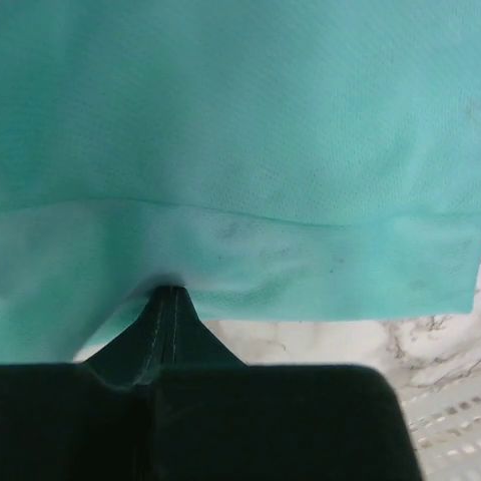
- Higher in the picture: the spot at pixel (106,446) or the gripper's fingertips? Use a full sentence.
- In the picture, the gripper's fingertips appear higher than the spot at pixel (106,446).
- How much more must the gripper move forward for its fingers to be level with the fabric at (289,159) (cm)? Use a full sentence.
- The fingertips would come level with the fabric at (289,159) after a forward move of 1.7 cm.
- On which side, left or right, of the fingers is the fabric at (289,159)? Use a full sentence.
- With respect to the fingers, the fabric at (289,159) is located on the right.
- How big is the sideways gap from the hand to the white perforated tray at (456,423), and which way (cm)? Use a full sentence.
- To line the gripper up with the white perforated tray, it needs to move 22.8 cm to the right.
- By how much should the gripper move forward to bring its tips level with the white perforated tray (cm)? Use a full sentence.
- The gripper's remaining advance to be level with the white perforated tray is 1.0 cm.
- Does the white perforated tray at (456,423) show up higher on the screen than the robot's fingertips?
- No.
